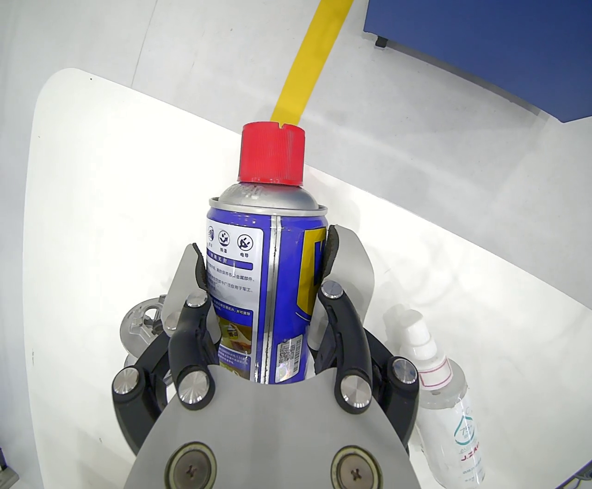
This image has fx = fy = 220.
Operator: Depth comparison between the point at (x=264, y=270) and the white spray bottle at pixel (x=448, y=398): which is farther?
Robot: The white spray bottle at pixel (x=448, y=398), by depth.
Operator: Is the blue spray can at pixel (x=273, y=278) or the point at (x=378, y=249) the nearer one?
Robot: Looks like the blue spray can at pixel (x=273, y=278).
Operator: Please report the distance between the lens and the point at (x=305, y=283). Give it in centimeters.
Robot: 10.0 cm, roughly.
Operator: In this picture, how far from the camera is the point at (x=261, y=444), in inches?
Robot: I'd estimate 2.0 in.
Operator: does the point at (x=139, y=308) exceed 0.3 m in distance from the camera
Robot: no
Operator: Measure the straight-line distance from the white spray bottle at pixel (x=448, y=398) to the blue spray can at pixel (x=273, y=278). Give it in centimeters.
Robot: That's roughly 12.3 cm.
